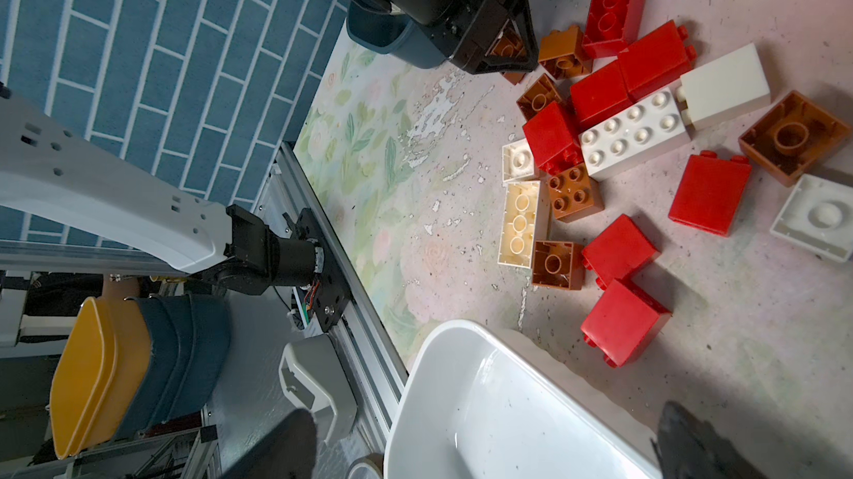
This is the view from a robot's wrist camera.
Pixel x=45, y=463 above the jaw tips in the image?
No.
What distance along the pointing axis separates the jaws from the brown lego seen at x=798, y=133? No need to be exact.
12 centimeters or so.
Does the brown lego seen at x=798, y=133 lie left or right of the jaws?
I'm going with right.
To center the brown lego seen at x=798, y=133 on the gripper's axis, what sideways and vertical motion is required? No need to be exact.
The gripper should go 17 centimeters right and 4 centimeters up.
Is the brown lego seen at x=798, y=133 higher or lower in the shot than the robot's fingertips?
The brown lego seen at x=798, y=133 is higher in the shot.
